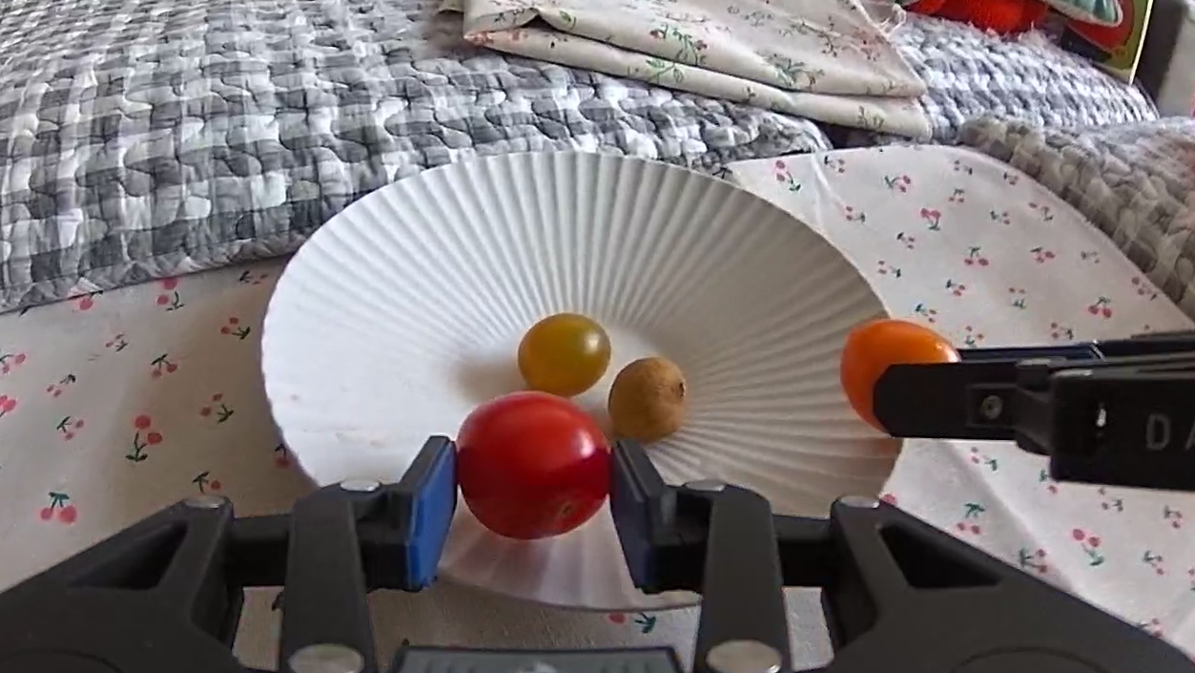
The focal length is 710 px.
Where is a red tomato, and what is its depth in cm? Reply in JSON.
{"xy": [533, 465], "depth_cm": 14.1}
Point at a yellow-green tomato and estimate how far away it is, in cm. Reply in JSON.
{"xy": [563, 353], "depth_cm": 23.7}
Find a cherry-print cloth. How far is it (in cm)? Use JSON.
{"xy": [19, 409], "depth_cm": 22.5}
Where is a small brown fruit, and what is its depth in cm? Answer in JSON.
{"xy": [648, 399], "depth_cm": 21.9}
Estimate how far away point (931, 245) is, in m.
0.335
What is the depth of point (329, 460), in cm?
18.1
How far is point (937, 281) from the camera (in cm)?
31.4
